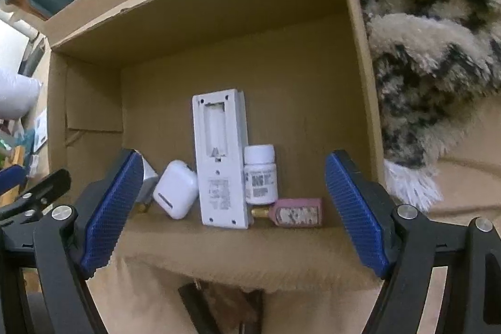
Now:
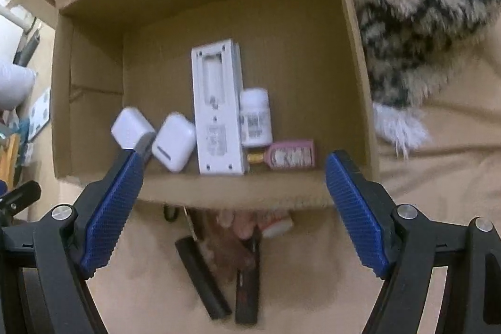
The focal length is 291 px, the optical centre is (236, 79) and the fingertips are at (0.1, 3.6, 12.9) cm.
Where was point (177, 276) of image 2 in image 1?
[179, 318]
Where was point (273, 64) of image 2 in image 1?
[280, 116]
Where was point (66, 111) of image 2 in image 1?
[62, 154]
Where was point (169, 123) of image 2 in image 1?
[171, 170]
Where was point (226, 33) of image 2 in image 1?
[230, 78]
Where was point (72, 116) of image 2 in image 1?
[69, 160]
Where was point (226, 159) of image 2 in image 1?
[229, 214]
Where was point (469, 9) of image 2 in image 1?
[496, 67]
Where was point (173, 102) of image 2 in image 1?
[174, 149]
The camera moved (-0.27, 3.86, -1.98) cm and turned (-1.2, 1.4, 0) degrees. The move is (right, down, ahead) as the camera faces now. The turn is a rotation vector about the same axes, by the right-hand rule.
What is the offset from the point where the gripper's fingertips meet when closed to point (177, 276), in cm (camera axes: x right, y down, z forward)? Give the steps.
In image 1: (179, 318)
Lens distortion: too large to triangulate
Depth ≈ 22.9 cm
Right of the camera ≈ -5.7 cm
Down from the camera ≈ 19.0 cm
From the fingertips = (right, down, depth) − fingertips = (-5.7, 19.0, 22.9) − (0.1, 3.6, 12.9) = (-5.8, 15.4, 10.0) cm
Would the fingertips close on that exact spot? no
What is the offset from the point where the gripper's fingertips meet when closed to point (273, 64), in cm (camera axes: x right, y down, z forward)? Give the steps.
In image 1: (280, 116)
Lens distortion: small
With the camera's turn undone = (280, 116) rotated by (1.2, -1.4, 0) degrees = (273, 110)
Parallax in y = 110 − 64 = 46 px
Pixels from centre = 110 − 79 = 31 px
Depth = (focal length × move down − pixels from centre × move ahead) / parallax = (291 × 3.86 − 31 × (-1.98)) / 46 = (1123.26 − (-61.38)) / 46 = 1184.64 / 46 = 25.8 cm
Right of the camera = (x − centre x) × depth / focal length = (273 − 236) × 25.8 / 291 = 3.3 cm
Down from the camera = (y − centre y) × depth / focal length = (64 − 79) × 25.8 / 291 = -1.3 cm
From the fingertips = (right, down, depth) − fingertips = (3.3, -1.3, 25.8) − (0.1, 3.6, 12.9) = (3.2, -4.9, 12.9) cm
Would the fingertips close on that exact spot? no
